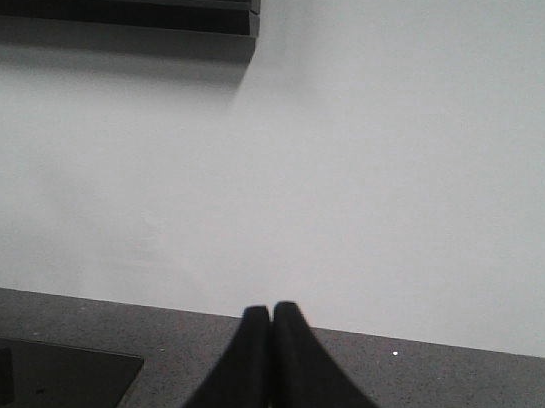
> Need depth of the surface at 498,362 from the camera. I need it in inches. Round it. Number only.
20
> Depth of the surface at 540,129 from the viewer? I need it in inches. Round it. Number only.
19
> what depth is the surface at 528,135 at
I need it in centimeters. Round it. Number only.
50
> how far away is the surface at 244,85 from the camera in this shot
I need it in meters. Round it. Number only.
0.51
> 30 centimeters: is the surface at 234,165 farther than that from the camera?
yes
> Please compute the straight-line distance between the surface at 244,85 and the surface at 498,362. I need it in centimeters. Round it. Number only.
40
